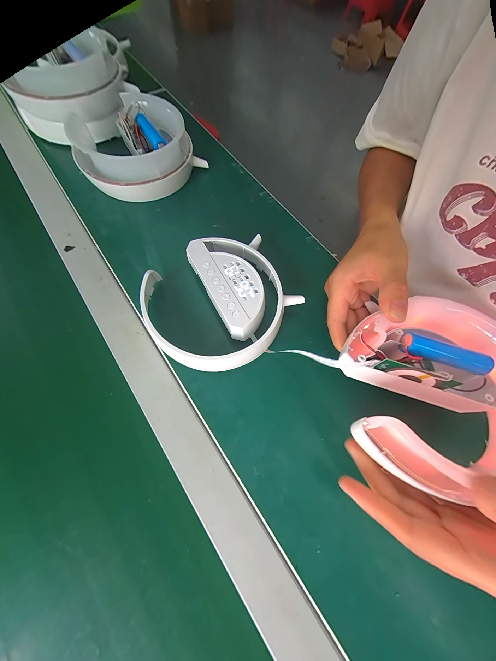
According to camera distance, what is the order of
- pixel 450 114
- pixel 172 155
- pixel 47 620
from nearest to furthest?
1. pixel 47 620
2. pixel 450 114
3. pixel 172 155

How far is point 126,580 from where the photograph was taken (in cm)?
17.5

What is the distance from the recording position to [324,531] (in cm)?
18.5

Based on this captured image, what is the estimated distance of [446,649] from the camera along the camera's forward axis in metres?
0.17

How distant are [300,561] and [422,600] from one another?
101 mm

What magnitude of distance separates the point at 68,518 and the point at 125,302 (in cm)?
20.5

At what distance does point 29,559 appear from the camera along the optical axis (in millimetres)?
177

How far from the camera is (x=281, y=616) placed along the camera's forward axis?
0.16 m

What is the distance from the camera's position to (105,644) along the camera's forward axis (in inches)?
6.36

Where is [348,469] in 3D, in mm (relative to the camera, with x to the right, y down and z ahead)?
(92, 128, 199)

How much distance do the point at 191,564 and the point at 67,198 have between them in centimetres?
45.5

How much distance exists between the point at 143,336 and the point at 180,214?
194 mm

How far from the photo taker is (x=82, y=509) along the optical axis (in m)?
0.19

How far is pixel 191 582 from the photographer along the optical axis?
17.5 centimetres

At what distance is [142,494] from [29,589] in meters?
0.10

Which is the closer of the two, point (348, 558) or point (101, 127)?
point (348, 558)

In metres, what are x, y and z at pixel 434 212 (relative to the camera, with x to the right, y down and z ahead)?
(0.196, -0.125, 0.229)

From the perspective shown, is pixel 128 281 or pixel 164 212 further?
pixel 164 212

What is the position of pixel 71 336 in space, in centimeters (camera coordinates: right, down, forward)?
(-19.9, 0.7, 24.5)

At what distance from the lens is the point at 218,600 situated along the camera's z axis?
171mm

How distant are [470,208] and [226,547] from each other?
1.163 ft

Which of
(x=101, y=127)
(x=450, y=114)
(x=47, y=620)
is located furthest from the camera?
(x=101, y=127)

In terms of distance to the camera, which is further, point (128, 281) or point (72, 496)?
point (128, 281)
